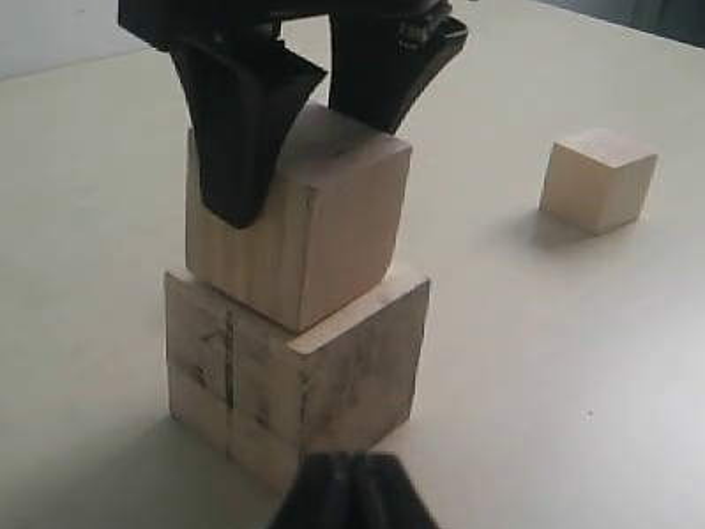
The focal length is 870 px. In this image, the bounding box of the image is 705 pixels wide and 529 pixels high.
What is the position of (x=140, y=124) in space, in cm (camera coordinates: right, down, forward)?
(-16.2, -10.7, 67.0)

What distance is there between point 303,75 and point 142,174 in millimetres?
352

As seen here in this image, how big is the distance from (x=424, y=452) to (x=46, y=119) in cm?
42.7

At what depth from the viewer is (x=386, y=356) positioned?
1.200 feet

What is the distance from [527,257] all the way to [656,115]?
29.1cm

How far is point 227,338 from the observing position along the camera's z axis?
0.345 meters

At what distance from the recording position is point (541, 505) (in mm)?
369

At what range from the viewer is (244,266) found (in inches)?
12.57

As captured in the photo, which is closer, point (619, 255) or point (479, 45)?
point (619, 255)

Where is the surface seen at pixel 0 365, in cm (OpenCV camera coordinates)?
(-17.0, 4.9, 42.2)

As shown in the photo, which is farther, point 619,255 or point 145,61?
point 145,61

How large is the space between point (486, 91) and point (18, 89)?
39.5 centimetres

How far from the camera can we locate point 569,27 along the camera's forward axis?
96.0 cm

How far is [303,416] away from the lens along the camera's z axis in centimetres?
33.5

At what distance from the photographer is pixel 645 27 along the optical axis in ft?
5.005

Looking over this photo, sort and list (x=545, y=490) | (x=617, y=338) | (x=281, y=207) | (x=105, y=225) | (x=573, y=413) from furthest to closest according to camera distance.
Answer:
(x=105, y=225)
(x=617, y=338)
(x=573, y=413)
(x=545, y=490)
(x=281, y=207)

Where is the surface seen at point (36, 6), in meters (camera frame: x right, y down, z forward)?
(-0.257, -0.210, 0.717)

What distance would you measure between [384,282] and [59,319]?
19.3cm

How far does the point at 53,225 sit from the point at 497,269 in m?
0.273

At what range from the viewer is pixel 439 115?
0.723 meters

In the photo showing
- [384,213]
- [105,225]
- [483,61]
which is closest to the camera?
[384,213]

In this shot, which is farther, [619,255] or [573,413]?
[619,255]

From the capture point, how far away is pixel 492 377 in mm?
439
